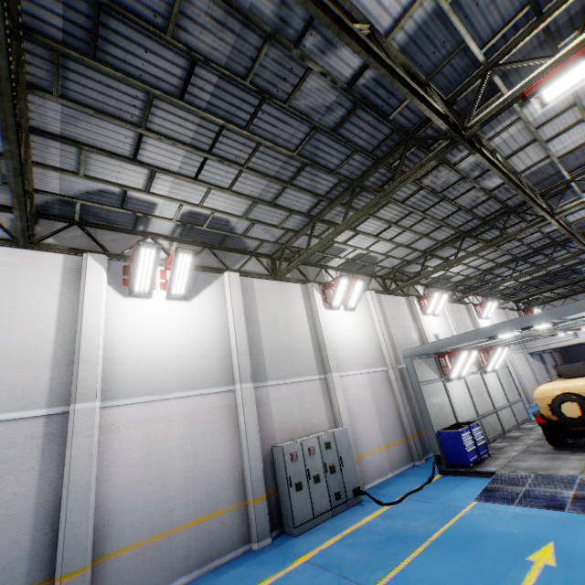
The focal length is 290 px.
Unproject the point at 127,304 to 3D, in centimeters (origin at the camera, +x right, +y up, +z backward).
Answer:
(-462, -35, -819)

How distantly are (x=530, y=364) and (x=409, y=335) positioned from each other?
1764 centimetres

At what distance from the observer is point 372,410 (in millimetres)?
12203

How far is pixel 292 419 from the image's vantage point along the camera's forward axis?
32.3 feet

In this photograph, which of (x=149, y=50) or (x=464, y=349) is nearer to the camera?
(x=149, y=50)

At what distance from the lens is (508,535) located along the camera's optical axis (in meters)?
6.06

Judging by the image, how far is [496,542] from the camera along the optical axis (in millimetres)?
5887

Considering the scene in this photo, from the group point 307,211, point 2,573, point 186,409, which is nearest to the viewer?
point 2,573

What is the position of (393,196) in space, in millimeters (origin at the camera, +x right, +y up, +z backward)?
(3448, 3261, -9984)

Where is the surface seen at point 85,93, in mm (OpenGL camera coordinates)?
(-3802, 3651, -5371)

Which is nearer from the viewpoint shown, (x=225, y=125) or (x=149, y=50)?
(x=149, y=50)

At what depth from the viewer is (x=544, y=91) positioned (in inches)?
210

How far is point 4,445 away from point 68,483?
1452mm

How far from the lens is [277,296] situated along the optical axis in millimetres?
11562

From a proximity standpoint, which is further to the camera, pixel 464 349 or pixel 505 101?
pixel 464 349

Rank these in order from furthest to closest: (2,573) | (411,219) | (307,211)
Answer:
(411,219) → (307,211) → (2,573)

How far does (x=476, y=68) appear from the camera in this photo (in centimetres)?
624

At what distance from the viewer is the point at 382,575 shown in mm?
5535

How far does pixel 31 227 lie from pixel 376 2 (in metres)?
8.85

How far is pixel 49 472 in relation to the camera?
19.9 feet

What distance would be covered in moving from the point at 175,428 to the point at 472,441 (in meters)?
10.1

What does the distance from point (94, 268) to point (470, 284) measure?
23.3 metres

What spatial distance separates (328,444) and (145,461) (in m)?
5.37
